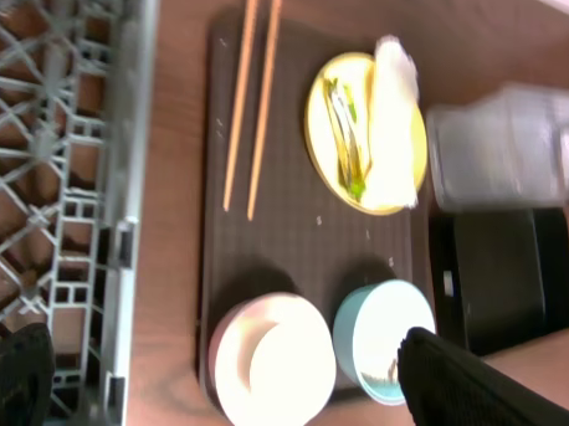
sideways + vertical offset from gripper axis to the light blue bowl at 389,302 Right: 18.1 cm; down: 22.6 cm
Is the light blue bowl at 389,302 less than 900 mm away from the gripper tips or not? Yes
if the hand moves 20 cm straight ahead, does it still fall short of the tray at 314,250 Yes
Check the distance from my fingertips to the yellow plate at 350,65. 44.4 cm
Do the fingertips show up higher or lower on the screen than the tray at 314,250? Lower
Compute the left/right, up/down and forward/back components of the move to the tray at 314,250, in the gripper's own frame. Right: 9.4 cm; down: 16.6 cm; forward: 30.0 cm
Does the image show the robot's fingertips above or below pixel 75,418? Above
